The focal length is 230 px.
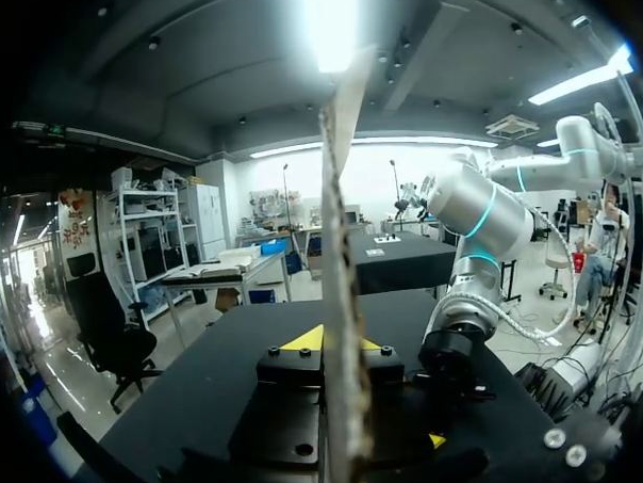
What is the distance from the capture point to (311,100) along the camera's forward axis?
3787 mm

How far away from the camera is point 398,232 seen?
2.141 meters

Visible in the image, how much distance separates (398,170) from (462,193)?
475.1cm

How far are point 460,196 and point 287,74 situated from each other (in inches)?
146.33

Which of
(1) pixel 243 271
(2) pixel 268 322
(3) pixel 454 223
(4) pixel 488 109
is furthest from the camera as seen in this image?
(4) pixel 488 109

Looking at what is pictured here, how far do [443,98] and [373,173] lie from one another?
2406 mm

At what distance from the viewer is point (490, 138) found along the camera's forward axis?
3816mm

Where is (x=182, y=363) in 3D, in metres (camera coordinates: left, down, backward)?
(0.339, 0.287, -0.405)

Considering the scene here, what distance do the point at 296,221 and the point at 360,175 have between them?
1691 millimetres

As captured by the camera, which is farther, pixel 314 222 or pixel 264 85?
pixel 314 222

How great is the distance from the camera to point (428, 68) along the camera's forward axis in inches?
102.70

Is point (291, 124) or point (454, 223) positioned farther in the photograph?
point (291, 124)

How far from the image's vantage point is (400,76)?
2494 mm

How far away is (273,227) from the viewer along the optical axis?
477.2cm

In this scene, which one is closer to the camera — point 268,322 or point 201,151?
point 268,322

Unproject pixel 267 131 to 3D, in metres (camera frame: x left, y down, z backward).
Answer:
(1.147, -2.322, -4.251)

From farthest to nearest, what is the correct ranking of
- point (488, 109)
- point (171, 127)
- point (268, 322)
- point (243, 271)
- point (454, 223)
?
point (488, 109)
point (171, 127)
point (243, 271)
point (268, 322)
point (454, 223)

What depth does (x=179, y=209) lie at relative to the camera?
10.896ft

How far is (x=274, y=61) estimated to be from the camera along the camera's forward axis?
2423 mm

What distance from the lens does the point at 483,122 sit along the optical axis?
379.8cm

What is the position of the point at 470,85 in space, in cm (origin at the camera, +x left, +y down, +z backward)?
(-282.5, -306.9, -282.9)

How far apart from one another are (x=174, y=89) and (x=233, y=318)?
3.743 metres

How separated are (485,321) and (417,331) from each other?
23.9 cm
